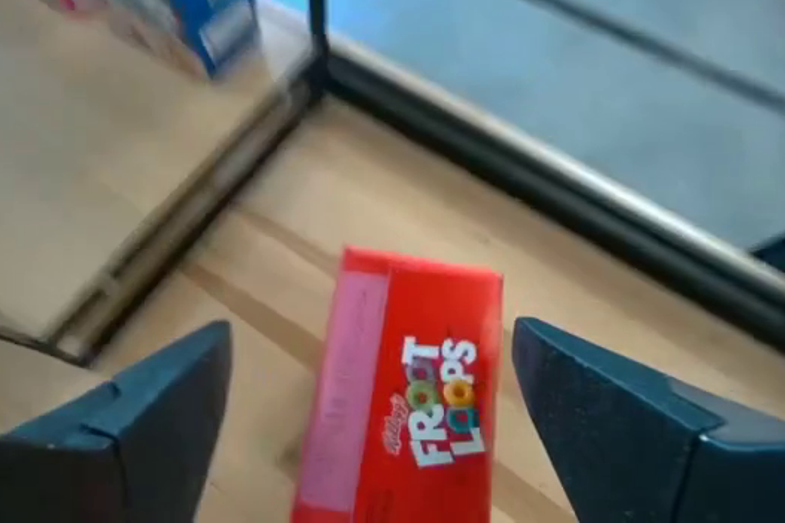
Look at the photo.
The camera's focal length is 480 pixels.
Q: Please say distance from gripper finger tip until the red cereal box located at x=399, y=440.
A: 0.9 in
